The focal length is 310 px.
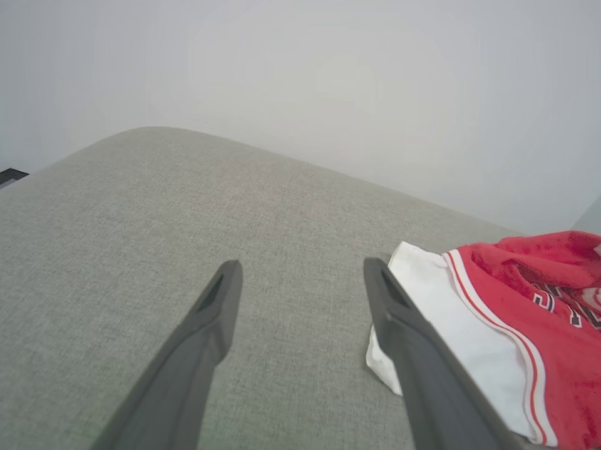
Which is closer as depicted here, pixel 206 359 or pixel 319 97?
pixel 206 359

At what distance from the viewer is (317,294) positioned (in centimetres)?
24.2

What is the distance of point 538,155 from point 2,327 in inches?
31.49

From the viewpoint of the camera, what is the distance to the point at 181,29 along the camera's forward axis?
1.866ft

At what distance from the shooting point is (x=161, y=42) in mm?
589

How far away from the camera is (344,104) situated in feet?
1.963

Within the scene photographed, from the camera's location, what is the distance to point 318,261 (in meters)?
0.271

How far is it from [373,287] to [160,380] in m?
0.060

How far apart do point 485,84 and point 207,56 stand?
0.524m

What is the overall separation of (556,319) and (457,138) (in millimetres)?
436

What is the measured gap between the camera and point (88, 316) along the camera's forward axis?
19.5 cm

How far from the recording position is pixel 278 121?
640 millimetres

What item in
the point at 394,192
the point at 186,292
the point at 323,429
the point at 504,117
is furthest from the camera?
the point at 504,117

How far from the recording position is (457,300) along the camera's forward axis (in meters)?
0.258

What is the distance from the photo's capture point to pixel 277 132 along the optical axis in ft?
2.149

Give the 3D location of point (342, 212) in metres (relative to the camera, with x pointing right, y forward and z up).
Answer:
(0.047, 0.345, 0.015)

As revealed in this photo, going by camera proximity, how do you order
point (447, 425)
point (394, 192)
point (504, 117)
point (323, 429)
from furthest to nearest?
1. point (504, 117)
2. point (394, 192)
3. point (323, 429)
4. point (447, 425)

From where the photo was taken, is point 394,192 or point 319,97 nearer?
point 394,192

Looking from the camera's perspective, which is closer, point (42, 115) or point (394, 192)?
point (394, 192)

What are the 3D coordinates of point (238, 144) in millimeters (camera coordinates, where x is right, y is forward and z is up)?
(-93, 459, 120)

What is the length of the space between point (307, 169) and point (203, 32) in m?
0.373

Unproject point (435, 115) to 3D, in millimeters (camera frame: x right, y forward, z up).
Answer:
(261, 583, 212)

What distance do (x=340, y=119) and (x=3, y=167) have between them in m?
0.943
